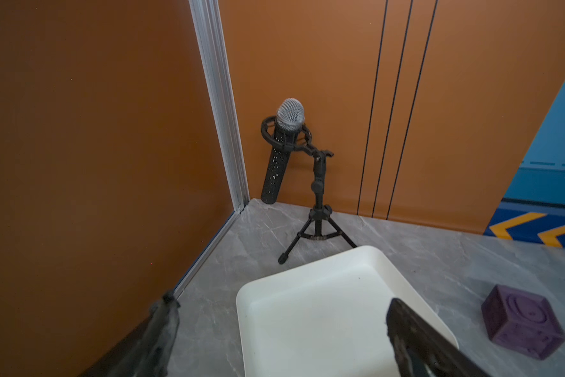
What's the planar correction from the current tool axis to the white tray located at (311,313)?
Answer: Right by 4.3 cm, then down by 24.2 cm.
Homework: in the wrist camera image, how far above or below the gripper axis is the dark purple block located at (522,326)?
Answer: Down by 19.1 cm.
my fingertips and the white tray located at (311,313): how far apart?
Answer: 29.8 cm.
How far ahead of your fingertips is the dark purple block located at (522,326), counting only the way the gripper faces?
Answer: 11.4 cm.
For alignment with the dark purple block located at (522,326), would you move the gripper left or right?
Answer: Right.
